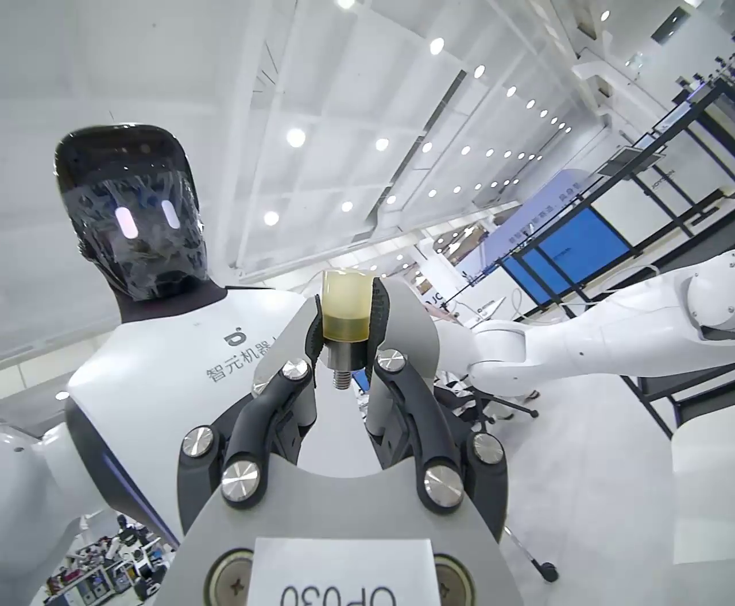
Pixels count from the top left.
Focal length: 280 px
The threaded metal stud located at (342,358) sits 119 mm from the camera.
Along the camera's viewing axis, point (430,345) is 96 mm out.
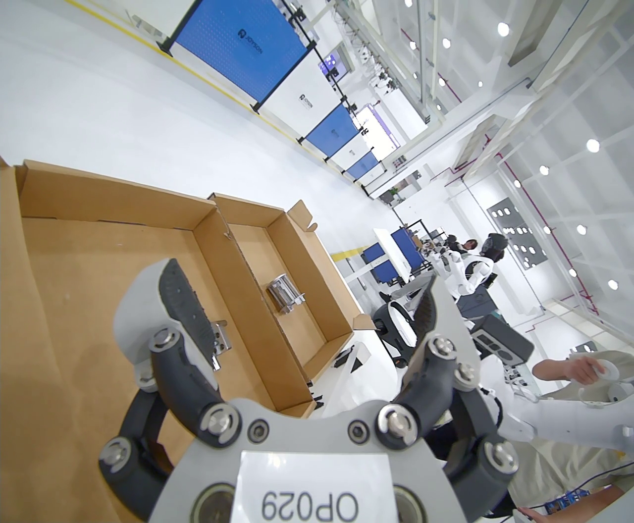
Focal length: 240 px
The short metal cylinder located at (284,294) sits 430 mm from the camera.
Along the camera's viewing axis, point (312,82) is 3211 mm out.
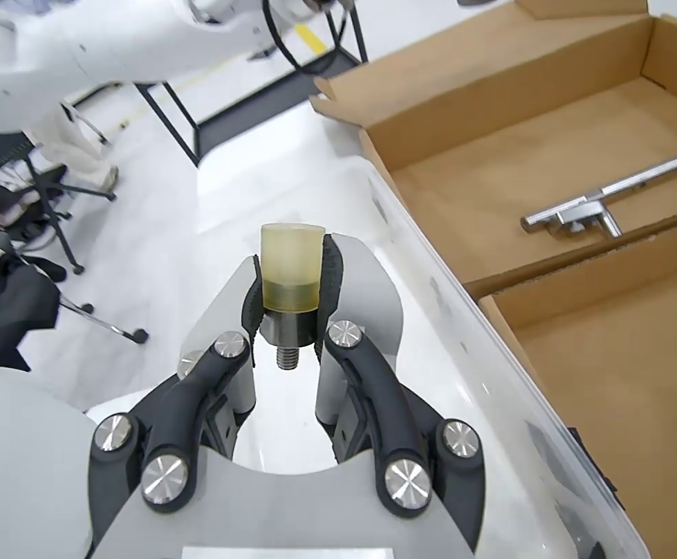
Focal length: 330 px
The yellowish rubber-capped stud located at (288,277) sits 112 mm from the camera.
Along the camera's viewing axis, point (214,453) is 64 mm out.
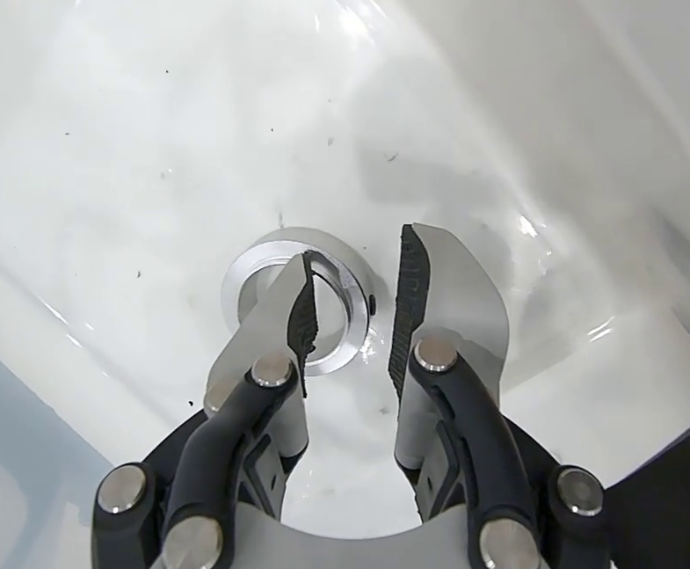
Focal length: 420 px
Point (561,171) sits 108 mm from the camera.
Along the camera's viewing axis, point (213,40) is 117 mm out.
